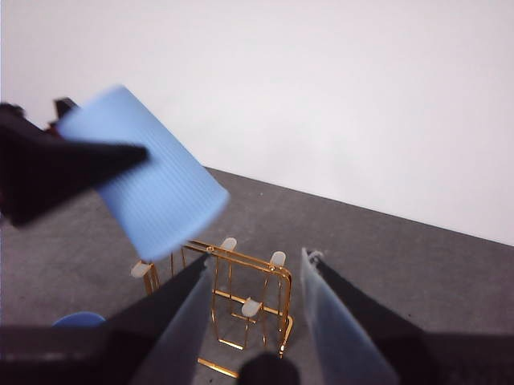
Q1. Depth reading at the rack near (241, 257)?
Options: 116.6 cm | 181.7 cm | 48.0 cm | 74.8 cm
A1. 48.0 cm

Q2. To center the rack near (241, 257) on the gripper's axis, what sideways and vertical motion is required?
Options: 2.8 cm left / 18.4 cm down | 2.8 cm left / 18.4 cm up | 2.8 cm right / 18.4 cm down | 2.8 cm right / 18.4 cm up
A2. 2.8 cm left / 18.4 cm down

